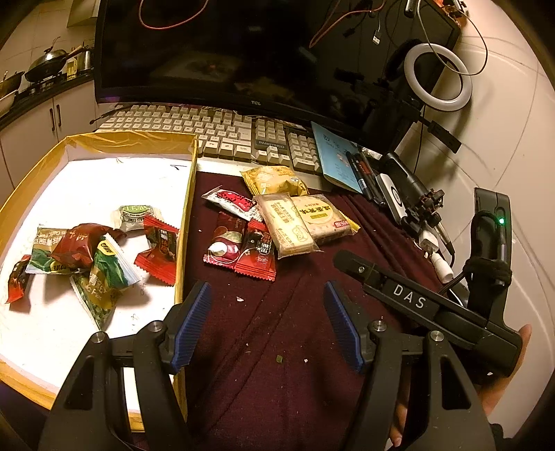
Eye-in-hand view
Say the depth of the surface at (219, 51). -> It's 274 millimeters away.
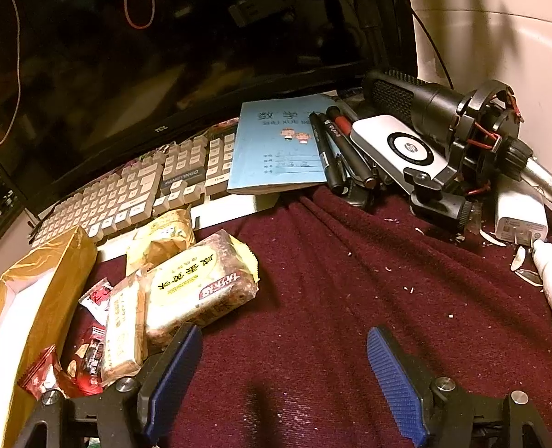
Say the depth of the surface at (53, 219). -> It's 364 millimeters away.
